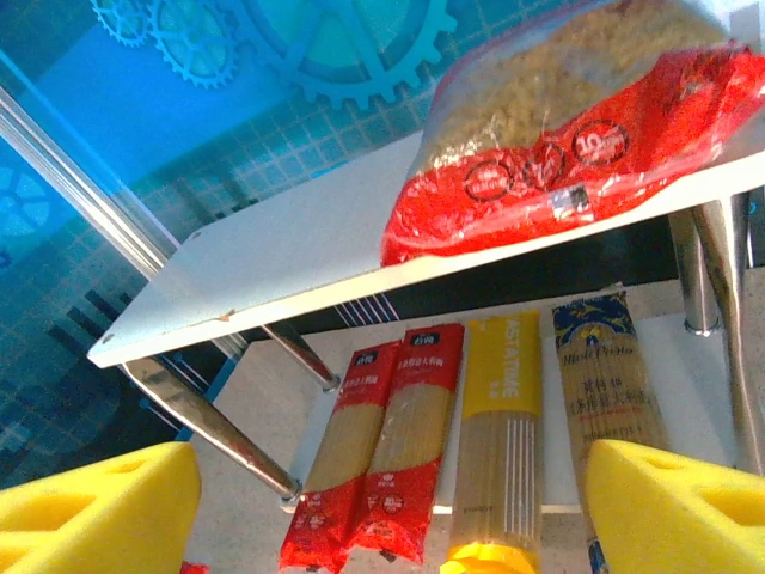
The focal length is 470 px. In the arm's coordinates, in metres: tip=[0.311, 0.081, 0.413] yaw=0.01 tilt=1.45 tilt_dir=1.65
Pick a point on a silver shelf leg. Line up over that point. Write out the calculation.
Silver shelf leg: at (165, 389)
Spot straight below the gripper: below the image
Offset right in the image ≈ -0.306 m
Offset up in the image ≈ 0.260 m
Image right, in the arm's axes = (cos(yaw), sin(yaw)) = (cos(0.01), sin(0.01)) = (1.000, 0.010)
Image up, in the arm's axes = (-sin(yaw), cos(yaw)) = (-0.010, 1.000)
Move = offset right × image right + offset up × image up = -0.306 × (1.000, 0.010) + 0.260 × (-0.010, 1.000) = (-0.309, 0.257) m
Goal = tip + move = (0.311, 0.081) + (-0.309, 0.257) = (0.002, 0.338) m
Length of the move = √((-0.309)² + 0.257²) = 0.402 m
Lined up before moving (within 0.02 m)? 0.402 ≥ 0.02, so no
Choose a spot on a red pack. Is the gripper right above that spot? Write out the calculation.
Red pack: at (397, 501)
Spot straight below the gripper: below the image
Offset right in the image ≈ -0.150 m
Offset up in the image ≈ 0.198 m
Image right, in the arm's axes = (cos(yaw), sin(yaw)) = (cos(0.01), sin(0.01)) = (1.000, 0.010)
Image up, in the arm's axes = (-sin(yaw), cos(yaw)) = (-0.010, 1.000)
Move = offset right × image right + offset up × image up = -0.150 × (1.000, 0.010) + 0.198 × (-0.010, 1.000) = (-0.152, 0.197) m
Goal = tip + move = (0.311, 0.081) + (-0.152, 0.197) = (0.159, 0.278) m
Length of the move = √((-0.152)² + 0.197²) = 0.249 m
Lined up (within 0.02 m)? 0.249 ≥ 0.02, so no
